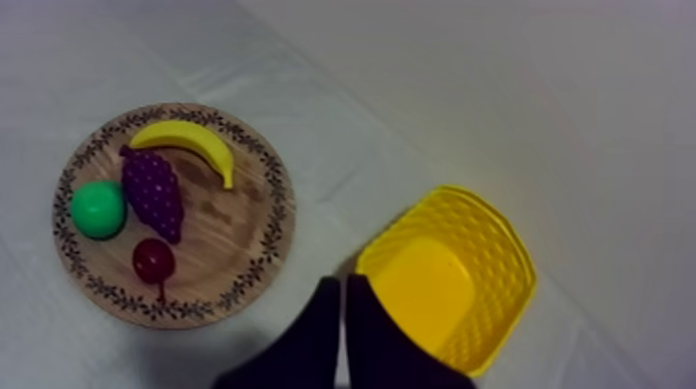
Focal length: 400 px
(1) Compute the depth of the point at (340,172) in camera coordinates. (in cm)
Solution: 55.5
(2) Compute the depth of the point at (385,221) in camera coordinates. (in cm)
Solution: 53.8
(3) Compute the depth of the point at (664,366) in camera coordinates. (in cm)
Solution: 53.0
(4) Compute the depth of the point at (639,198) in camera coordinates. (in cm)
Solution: 46.0
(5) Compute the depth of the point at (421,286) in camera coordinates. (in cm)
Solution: 50.9
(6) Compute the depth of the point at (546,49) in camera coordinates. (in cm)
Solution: 45.6
